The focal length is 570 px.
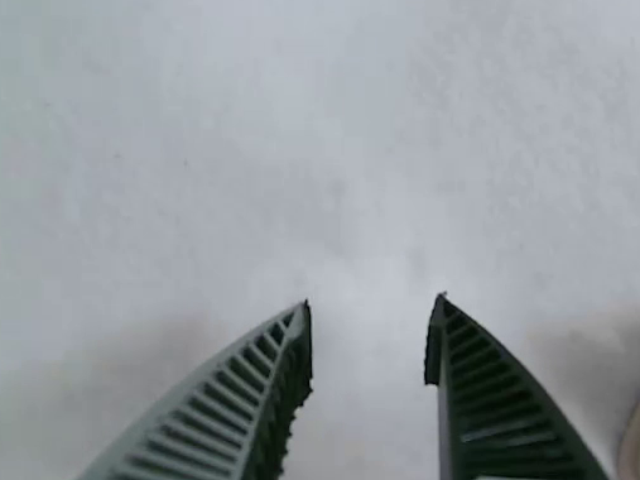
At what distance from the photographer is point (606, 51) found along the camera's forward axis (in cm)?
16.5

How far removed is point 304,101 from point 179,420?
104 mm

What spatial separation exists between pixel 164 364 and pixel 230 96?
8.2 cm

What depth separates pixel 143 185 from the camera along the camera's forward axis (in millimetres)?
173

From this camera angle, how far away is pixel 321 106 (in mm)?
169

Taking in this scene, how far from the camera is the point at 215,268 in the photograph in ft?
0.567

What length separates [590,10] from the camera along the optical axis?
164 millimetres

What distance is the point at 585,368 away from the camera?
0.572 ft

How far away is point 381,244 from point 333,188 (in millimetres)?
22

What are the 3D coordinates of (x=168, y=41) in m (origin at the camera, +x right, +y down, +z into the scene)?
(-0.046, -0.060, 0.172)

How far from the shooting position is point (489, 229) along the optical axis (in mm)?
168

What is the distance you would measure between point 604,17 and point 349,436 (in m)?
0.145

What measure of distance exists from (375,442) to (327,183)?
3.07 inches

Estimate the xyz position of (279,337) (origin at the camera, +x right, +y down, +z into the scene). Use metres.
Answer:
(-0.008, 0.020, 0.120)

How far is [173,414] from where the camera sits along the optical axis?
0.314ft

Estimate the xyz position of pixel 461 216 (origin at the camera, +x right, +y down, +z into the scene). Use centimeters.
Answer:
(4.2, -0.7, 16.8)

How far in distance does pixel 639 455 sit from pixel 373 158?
11.9cm

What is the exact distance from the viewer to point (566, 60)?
0.165 metres
